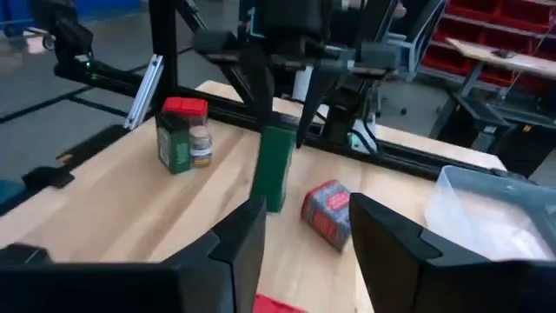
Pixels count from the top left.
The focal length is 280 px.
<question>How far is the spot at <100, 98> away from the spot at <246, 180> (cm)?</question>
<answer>approximately 238.5 cm</answer>
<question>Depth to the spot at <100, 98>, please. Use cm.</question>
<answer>approximately 229.9 cm</answer>
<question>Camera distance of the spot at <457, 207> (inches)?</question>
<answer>approximately 14.4 in</answer>
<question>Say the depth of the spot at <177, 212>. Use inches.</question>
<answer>approximately 14.8 in</answer>
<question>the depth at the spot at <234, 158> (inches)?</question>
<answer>approximately 19.4 in</answer>
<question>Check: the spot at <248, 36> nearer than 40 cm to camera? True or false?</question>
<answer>true</answer>
